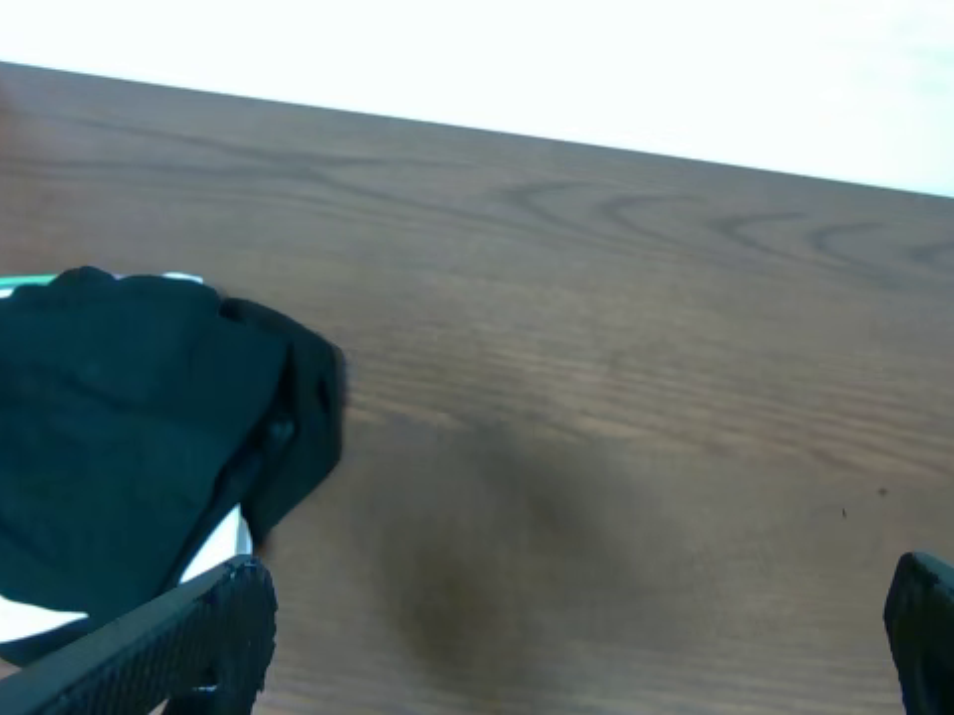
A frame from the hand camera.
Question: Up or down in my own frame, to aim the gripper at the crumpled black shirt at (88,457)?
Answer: It's down.

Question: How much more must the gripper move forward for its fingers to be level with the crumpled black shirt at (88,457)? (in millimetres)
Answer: The crumpled black shirt at (88,457): 164 mm.

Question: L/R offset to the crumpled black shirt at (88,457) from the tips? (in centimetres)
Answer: From here, 21.3 cm to the left.

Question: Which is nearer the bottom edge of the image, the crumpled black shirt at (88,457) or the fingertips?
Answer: The fingertips are closer to the bottom edge than the crumpled black shirt at (88,457).

